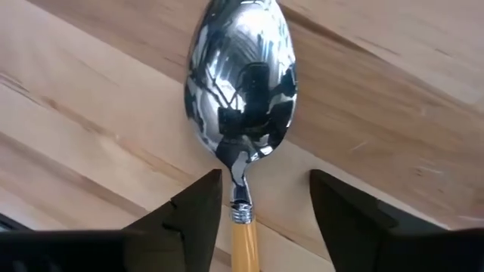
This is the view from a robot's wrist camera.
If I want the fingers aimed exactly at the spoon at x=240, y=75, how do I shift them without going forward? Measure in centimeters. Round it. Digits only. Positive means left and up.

1, 5

